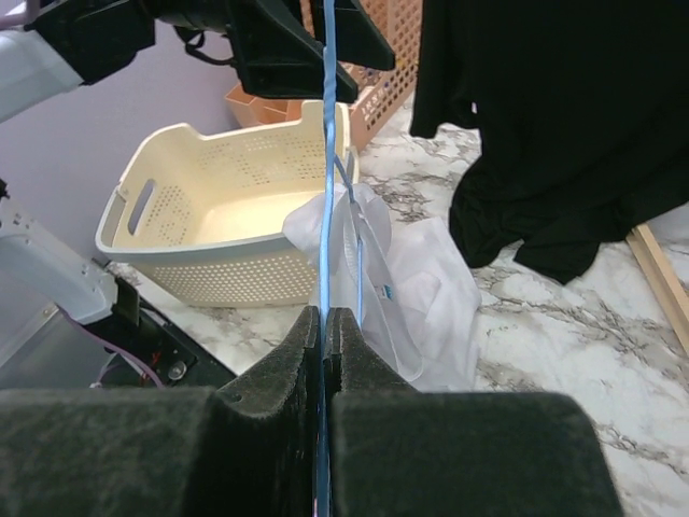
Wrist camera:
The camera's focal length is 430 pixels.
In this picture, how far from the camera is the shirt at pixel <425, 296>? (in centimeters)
62.3 centimeters
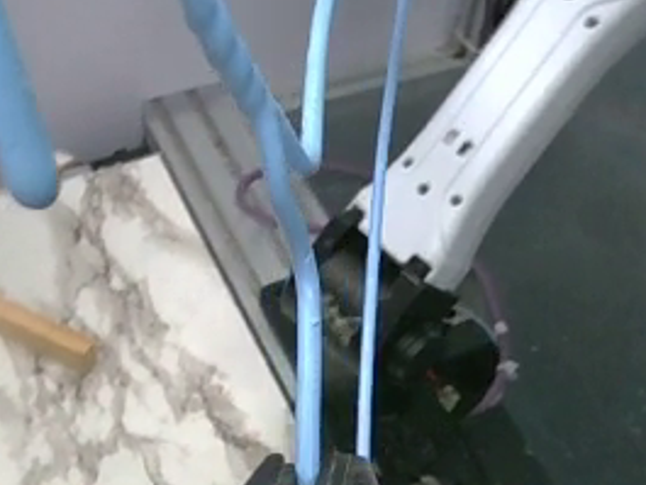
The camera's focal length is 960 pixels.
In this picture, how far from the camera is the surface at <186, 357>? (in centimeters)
63.6 centimeters
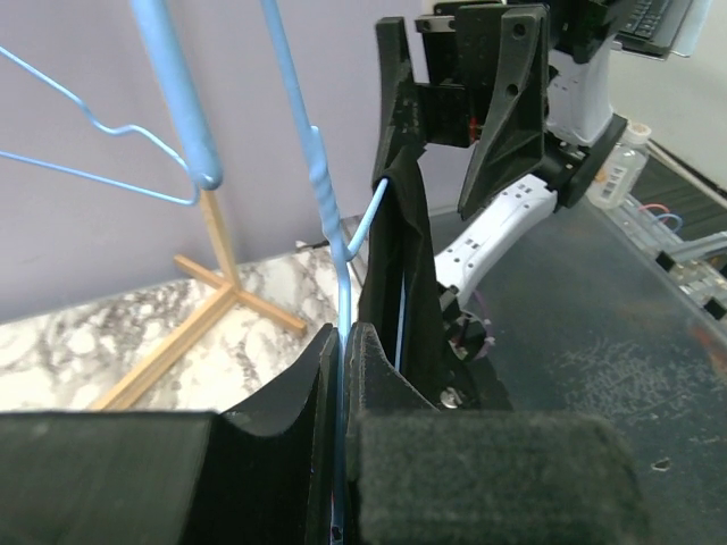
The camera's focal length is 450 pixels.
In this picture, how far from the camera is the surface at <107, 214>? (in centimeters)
66.5 centimeters
